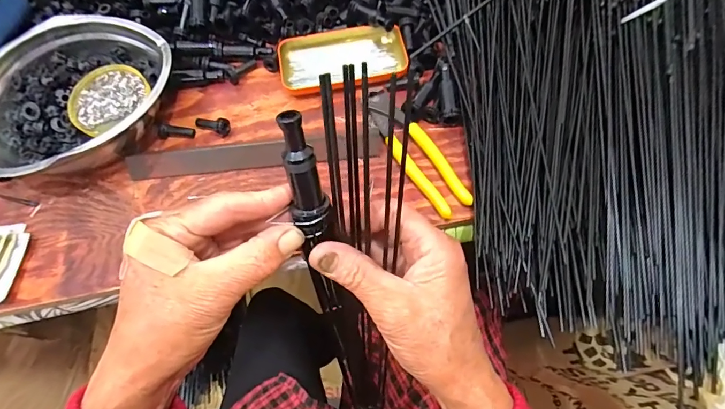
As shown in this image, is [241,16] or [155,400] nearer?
[155,400]

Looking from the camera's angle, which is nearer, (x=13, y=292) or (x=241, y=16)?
(x=13, y=292)

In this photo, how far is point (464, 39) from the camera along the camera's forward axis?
1.595ft

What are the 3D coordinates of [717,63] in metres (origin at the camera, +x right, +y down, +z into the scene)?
(0.343, -0.136, 0.415)

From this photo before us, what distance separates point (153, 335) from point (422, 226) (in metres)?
0.157

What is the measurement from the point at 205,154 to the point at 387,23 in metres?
0.247

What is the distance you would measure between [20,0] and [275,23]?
29.6 centimetres

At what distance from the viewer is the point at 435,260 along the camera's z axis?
0.812ft

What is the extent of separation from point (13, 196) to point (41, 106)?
10.2cm

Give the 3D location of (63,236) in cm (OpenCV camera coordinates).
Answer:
(-30.6, 3.2, 43.3)

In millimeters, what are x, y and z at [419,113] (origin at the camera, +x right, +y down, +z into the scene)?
(62, -99, 462)

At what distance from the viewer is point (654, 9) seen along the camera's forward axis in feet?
1.380

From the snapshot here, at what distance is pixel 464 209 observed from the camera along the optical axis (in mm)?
418

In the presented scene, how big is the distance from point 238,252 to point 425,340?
11.4cm

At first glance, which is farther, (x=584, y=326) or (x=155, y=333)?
(x=584, y=326)

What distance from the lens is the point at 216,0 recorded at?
20.54 inches

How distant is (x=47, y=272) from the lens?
41.9 cm

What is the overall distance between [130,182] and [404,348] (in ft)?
1.209

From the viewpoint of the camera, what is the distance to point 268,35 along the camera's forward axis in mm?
520

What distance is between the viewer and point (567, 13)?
18.11 inches

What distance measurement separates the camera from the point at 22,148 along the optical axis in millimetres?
456

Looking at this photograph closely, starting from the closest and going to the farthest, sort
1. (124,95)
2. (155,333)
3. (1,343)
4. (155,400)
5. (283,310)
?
(155,333), (155,400), (124,95), (283,310), (1,343)

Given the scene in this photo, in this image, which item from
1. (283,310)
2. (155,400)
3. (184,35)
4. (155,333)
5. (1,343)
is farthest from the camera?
(1,343)
